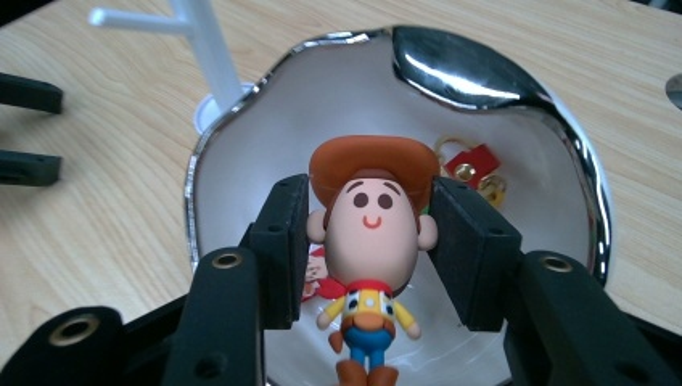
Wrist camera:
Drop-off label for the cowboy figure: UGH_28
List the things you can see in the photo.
There is a cowboy figure, black gripper jaws, a shiny-rimmed bowl with small colorful items in it, a white stand-like object and a wooden-looking table.
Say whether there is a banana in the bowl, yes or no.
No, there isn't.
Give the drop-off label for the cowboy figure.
UGH_28
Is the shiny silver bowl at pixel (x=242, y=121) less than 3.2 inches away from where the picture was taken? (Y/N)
N.
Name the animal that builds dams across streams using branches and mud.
Beavers build dams across streams using branches and mud.
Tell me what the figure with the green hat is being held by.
The hat is brown; black gripper jaws hold it.
